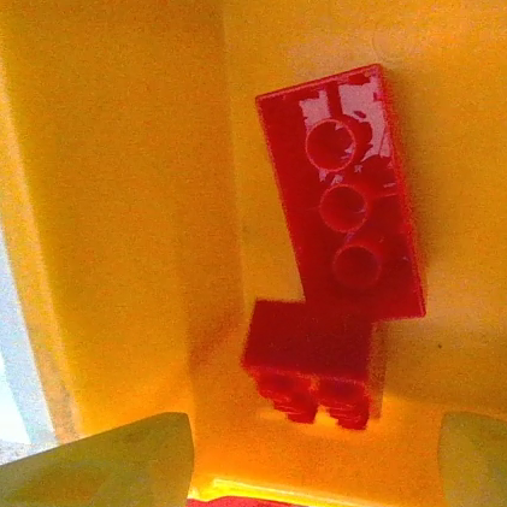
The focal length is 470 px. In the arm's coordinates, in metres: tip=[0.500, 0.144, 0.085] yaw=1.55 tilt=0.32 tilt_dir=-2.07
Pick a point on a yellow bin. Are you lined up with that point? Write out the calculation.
Yellow bin: at (100, 207)
Going straight down, the gripper lands at: (338, 379)
Offset right in the picture ≈ -0.045 m
Offset up in the picture ≈ 0.043 m
Picture right, in the arm's axes = (cos(yaw), sin(yaw)) = (cos(1.55), sin(1.55)) = (0.021, 1.000)
Picture up, in the arm's axes = (-sin(yaw), cos(yaw)) = (-1.000, 0.021)
Move = offset right × picture right + offset up × picture up = -0.045 × (0.021, 1.000) + 0.043 × (-1.000, 0.021) = (-0.044, -0.044) m
Goal = tip + move = (0.500, 0.144) + (-0.044, -0.044) = (0.456, 0.100) m
Distance to move = √((-0.044)² + (-0.044)²) = 0.062 m
Lined up (within 0.02 m)? 0.062 ≥ 0.02, so no
